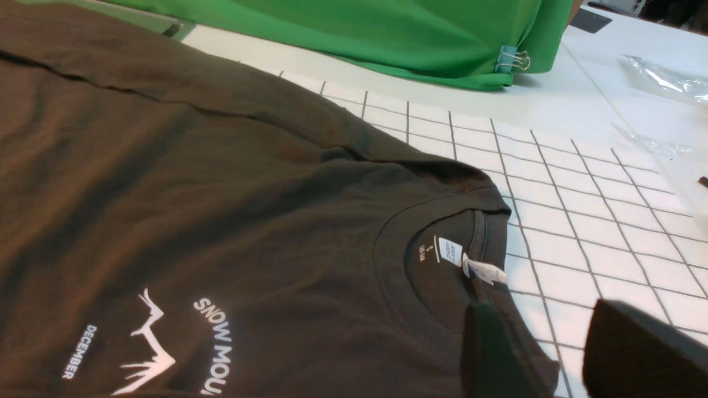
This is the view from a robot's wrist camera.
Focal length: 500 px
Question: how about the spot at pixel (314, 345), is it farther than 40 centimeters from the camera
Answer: No

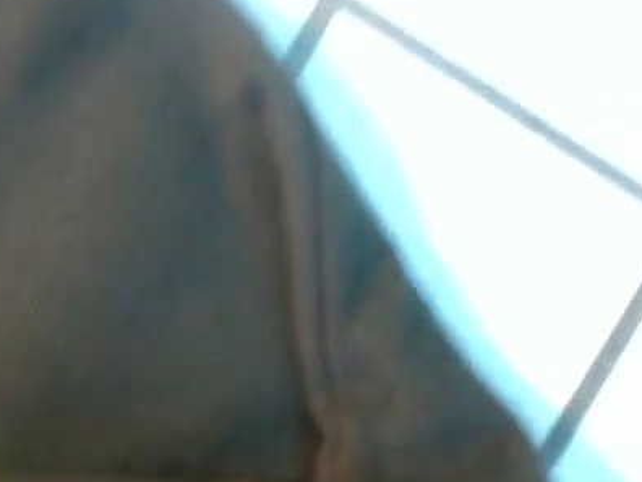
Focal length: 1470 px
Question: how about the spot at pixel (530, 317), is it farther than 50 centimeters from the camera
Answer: No

